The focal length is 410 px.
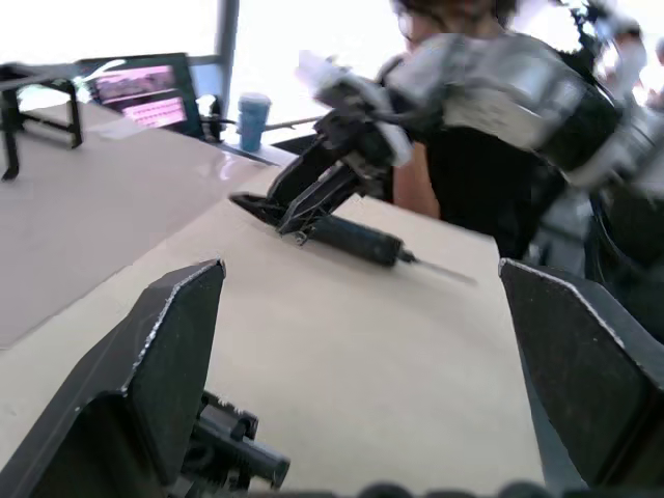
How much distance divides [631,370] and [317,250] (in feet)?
1.45

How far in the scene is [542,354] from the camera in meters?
0.08

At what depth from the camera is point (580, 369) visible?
71 millimetres

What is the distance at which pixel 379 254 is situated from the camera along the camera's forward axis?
0.50 m

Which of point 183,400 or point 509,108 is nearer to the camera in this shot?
point 183,400

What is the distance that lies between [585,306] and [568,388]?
0.02m

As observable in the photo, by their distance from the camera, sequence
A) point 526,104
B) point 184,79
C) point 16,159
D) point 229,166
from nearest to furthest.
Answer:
point 526,104 → point 16,159 → point 229,166 → point 184,79

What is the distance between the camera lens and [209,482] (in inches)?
7.79

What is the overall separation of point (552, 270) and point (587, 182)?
275 mm

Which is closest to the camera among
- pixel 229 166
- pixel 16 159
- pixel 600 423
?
pixel 600 423

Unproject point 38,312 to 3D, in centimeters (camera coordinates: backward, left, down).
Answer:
(-31.5, 22.5, 5.2)

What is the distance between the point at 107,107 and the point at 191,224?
50.9 centimetres

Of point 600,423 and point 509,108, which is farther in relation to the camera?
point 509,108

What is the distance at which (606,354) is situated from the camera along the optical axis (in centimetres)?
6.5

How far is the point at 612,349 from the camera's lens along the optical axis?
0.06m

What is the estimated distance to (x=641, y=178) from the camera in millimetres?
292

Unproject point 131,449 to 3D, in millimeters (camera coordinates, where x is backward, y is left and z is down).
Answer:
(-61, 30, 31)

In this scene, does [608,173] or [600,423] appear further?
[608,173]

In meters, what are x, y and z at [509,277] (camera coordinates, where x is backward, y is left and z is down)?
(-0.099, -0.043, 0.008)

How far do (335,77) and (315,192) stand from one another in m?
0.09

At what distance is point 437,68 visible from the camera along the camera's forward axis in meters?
0.30

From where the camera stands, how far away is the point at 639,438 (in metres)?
0.06
